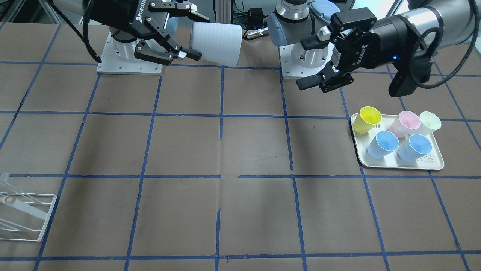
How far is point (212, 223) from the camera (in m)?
0.777
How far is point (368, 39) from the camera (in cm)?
40.5
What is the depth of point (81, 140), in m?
0.897
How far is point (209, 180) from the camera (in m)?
0.841
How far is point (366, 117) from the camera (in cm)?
94.7
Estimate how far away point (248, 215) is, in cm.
79.7
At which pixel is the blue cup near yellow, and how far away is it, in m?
(384, 142), 0.898 m
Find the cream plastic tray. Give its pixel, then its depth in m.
(432, 159), 0.912 m
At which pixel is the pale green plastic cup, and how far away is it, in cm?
(430, 123), 93.1 cm
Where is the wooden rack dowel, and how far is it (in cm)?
(6, 199), 61.2 cm
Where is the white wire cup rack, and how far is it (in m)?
(44, 207), 0.774 m
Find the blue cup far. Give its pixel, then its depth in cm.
(418, 146), 89.0 cm
